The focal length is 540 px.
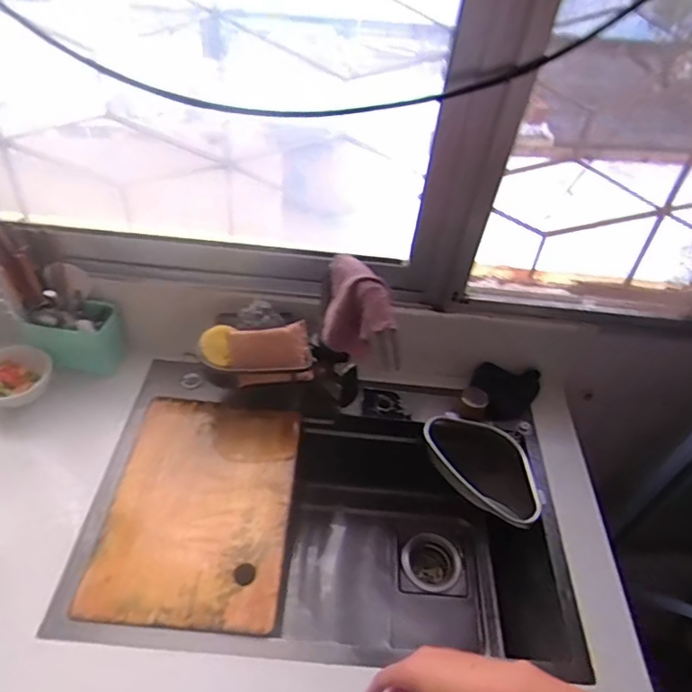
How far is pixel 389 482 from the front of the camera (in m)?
1.017

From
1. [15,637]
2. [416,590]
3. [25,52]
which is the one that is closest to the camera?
[15,637]

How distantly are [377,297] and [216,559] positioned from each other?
41.0 centimetres

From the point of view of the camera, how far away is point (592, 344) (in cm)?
92.6

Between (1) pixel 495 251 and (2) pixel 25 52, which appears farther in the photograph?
(1) pixel 495 251

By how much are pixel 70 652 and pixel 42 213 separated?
71.5 cm

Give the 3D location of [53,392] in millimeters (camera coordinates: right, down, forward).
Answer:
(-496, 78, 917)

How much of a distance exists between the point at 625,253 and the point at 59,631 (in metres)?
1.029

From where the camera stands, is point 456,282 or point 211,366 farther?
point 456,282

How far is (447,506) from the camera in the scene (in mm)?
1032

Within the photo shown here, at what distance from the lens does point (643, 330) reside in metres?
0.881

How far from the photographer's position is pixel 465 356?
94.8 cm

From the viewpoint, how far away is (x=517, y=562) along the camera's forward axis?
113.3cm

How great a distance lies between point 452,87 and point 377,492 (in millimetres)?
704

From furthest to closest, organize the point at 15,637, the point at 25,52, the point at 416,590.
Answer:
the point at 416,590
the point at 25,52
the point at 15,637

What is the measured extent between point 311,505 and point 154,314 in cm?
45.7

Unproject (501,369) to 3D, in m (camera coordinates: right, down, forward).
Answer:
(0.278, 0.042, 0.965)

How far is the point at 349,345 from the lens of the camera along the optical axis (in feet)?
2.328

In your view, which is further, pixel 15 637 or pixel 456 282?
pixel 456 282

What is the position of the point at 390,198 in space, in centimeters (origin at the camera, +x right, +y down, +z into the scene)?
(7.5, -24.9, 91.0)

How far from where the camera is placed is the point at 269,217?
952 millimetres

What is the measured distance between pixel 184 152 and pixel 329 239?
0.297m

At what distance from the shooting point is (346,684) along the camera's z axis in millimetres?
631
